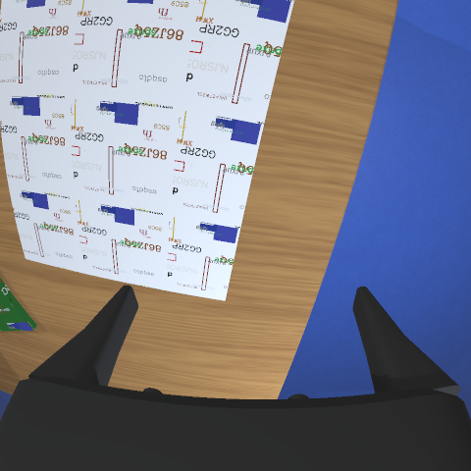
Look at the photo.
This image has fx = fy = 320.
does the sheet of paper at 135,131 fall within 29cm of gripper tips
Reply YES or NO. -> YES
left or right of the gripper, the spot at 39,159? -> left
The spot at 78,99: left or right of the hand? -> left
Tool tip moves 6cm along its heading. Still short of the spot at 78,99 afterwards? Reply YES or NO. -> YES
